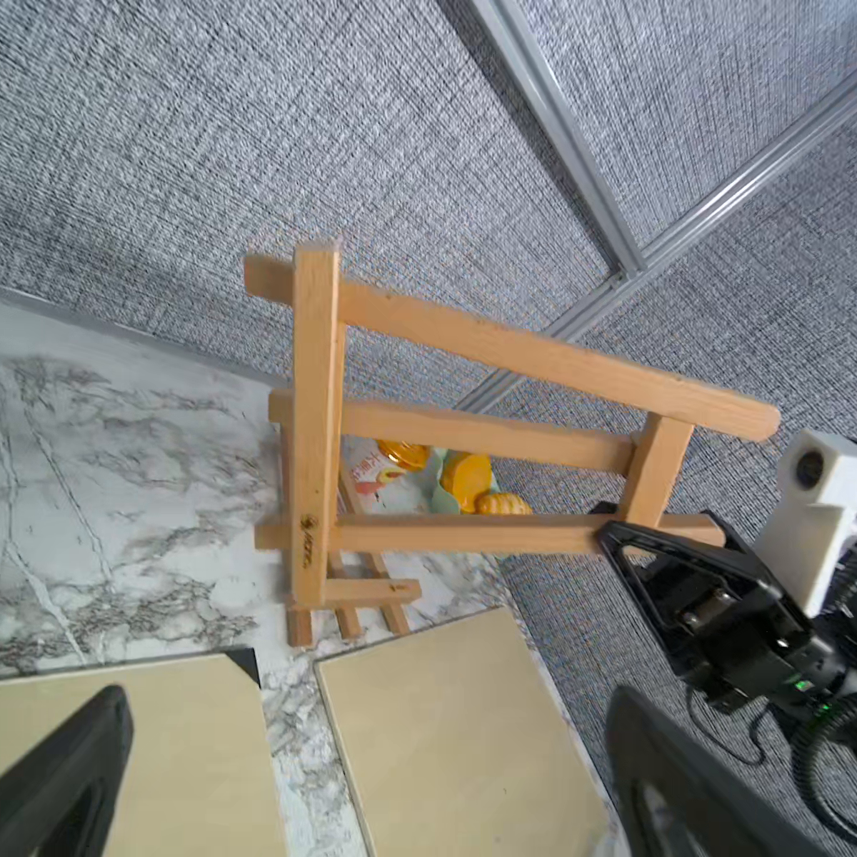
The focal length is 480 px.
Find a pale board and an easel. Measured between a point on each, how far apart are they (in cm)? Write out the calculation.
Pale board: pixel (469, 778), depth ≈ 53.9 cm
Easel: pixel (331, 301), depth ≈ 19.2 cm
Gap across the image ≈ 43.2 cm
Depth gap = 53.9 − 19.2 = 34.7 cm
Distance = √(gap across the image² + depth gap²) = √(43.2² + 34.7²) = 55.4 cm
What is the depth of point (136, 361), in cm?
53.2
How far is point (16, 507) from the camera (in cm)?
36.4
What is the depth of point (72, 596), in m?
0.36
